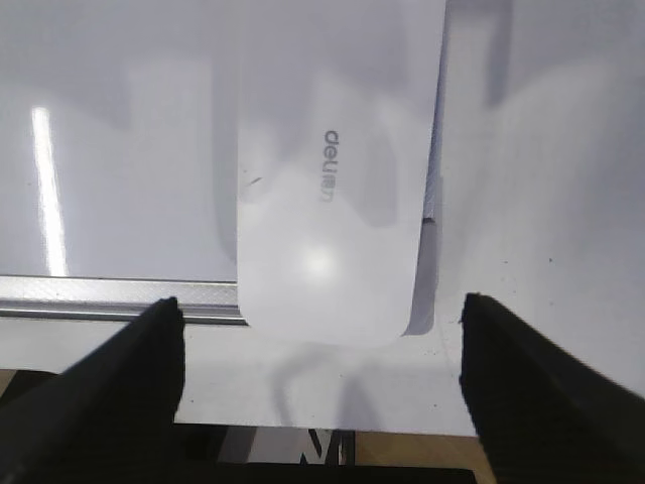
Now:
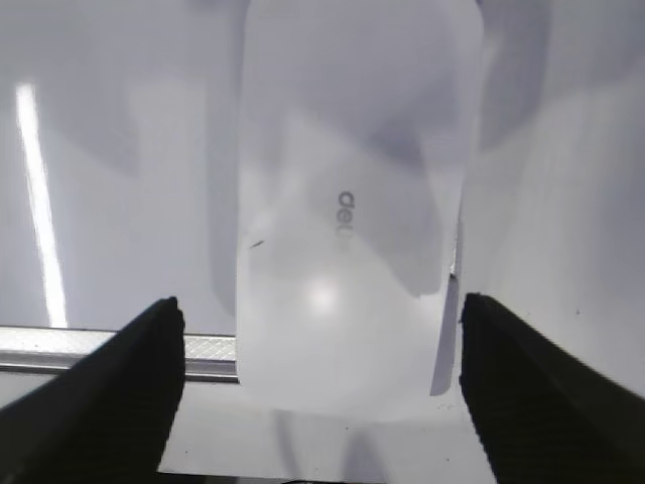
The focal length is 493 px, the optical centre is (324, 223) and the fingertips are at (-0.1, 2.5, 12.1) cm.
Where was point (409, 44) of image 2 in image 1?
out of view
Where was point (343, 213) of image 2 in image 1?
[329, 149]
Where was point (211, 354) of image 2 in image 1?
[215, 299]
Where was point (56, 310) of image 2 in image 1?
[58, 260]
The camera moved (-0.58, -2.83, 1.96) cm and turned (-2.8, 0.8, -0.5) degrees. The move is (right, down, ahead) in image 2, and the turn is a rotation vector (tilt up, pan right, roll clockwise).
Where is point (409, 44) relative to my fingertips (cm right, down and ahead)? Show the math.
Same point in image 1: out of view, so can't triangulate
Depth ≈ 13.1 cm
Right of the camera = (x - centre x) * depth / focal length = (409 - 324) * 13.1 / 493 = 2.3 cm
Down from the camera = (y - centre y) * depth / focal length = (44 - 223) * 13.1 / 493 = -4.8 cm
From the fingertips = (right, down, depth) - fingertips = (2.3, -4.8, 13.1) - (-0.1, 2.5, 12.1) = (2.4, -7.3, 1.0) cm
If I closed now, would that point be between the fingertips? no
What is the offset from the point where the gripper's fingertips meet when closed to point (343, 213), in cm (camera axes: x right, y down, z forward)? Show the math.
Same point in image 1: (329, 149)
Lens distortion: small
Corrected for the turn = (329, 149) rotated by (2.8, -0.8, 0.5) degrees = (323, 124)
Parallax in y = 124 - 213 = -89 px
Pixels from centre = 124 - 223 = -99 px
Depth = (focal length * move down - pixels from centre * move ahead) / parallax = (493 * (-2.83) - (-99) * 1.96) / (-89) = (-1395.19 - (-194.04)) / (-89) = -1201.15 / (-89) = 13.5 cm
Right of the camera = (x - centre x) * depth / focal length = (343 - 324) * 13.5 / 493 = 0.5 cm
Down from the camera = (y - centre y) * depth / focal length = (213 - 223) * 13.5 / 493 = -0.3 cm
From the fingertips = (right, down, depth) - fingertips = (0.5, -0.3, 13.5) - (-0.1, 2.5, 12.1) = (0.6, -2.8, 1.4) cm
If I closed now, would that point be between the fingertips? no
